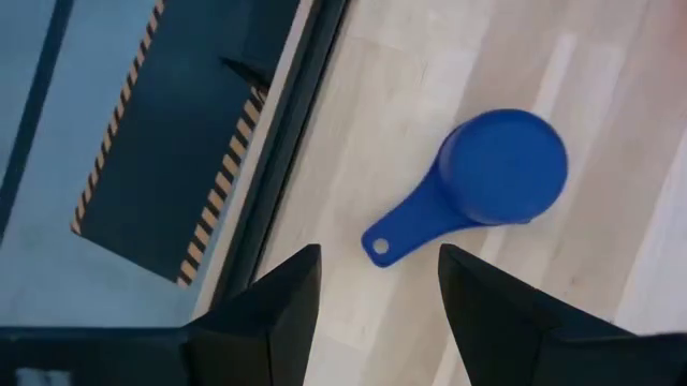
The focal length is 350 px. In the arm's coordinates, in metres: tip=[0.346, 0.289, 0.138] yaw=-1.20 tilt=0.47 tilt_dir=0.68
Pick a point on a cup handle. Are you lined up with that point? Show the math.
Cup handle: at (403, 227)
Where the gripper would land: (391, 242)
Gap right in the picture ~ 0.008 m
Gap up in the picture ~ 0.011 m
Picture right, in the arm's axes = (cos(yaw), sin(yaw)) = (cos(-1.20), sin(-1.20)) = (0.362, -0.932)
Picture up, in the arm's axes = (-sin(yaw), cos(yaw)) = (0.932, 0.362)
Move = gap right * picture right + gap up * picture up = 0.008 * (0.362, -0.932) + 0.011 * (0.932, 0.362) = (0.013, -0.003) m
Goal = tip + move = (0.346, 0.289) + (0.013, -0.003) = (0.359, 0.286) m
Length of the move = sqrt(0.013**2 + (-0.003)**2) = 0.013 m
Lined up (within 0.02 m)? 0.013 < 0.02, so yes
